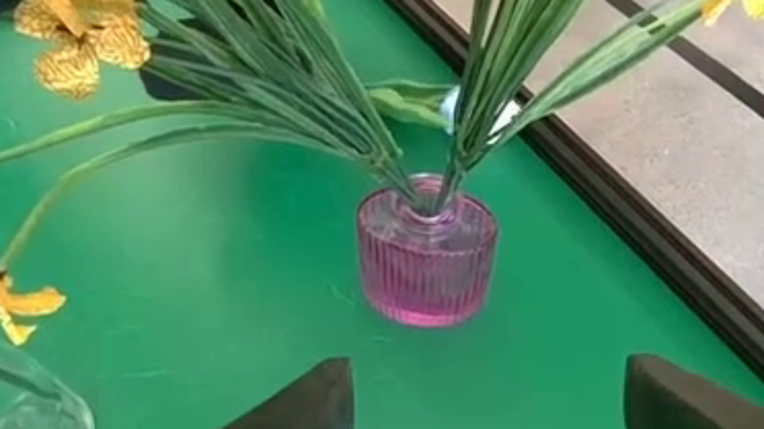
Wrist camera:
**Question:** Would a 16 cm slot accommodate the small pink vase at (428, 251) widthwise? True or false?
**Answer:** true

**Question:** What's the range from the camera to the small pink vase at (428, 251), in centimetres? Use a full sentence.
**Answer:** Measured from the camera, the small pink vase at (428, 251) is 32.0 cm away.

